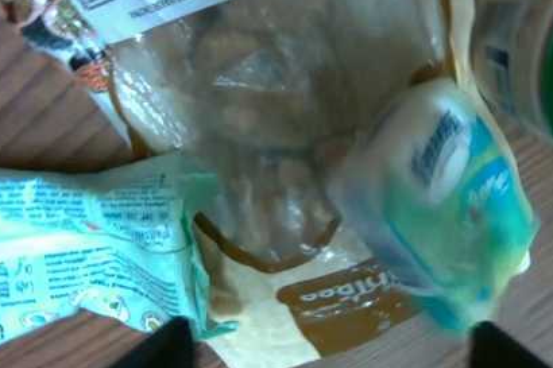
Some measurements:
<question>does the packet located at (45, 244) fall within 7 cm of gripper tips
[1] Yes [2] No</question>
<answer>[2]</answer>
